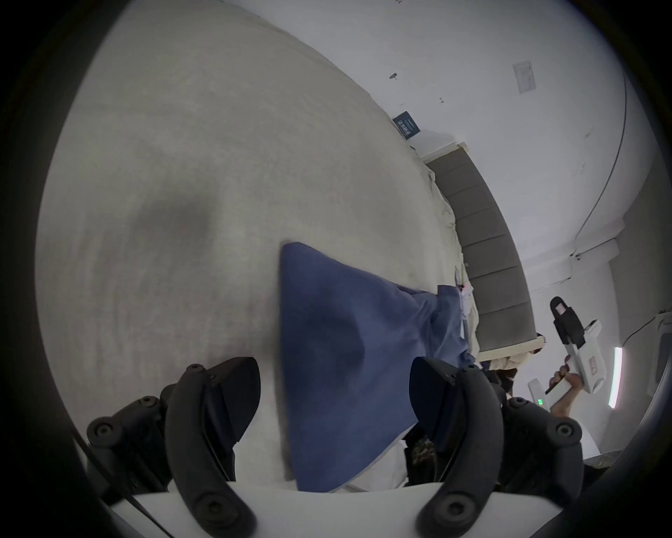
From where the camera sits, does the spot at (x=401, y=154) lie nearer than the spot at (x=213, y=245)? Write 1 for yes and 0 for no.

0

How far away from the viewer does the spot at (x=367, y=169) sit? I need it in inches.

Roughly 11.1 in

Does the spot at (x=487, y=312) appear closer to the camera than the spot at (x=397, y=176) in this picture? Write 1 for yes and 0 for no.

0

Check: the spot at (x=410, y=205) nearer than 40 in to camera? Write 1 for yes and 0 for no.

1

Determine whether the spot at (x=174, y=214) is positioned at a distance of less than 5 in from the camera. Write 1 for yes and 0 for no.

1

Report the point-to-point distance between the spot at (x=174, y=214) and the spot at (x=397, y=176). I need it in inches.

Roughly 17.3 in

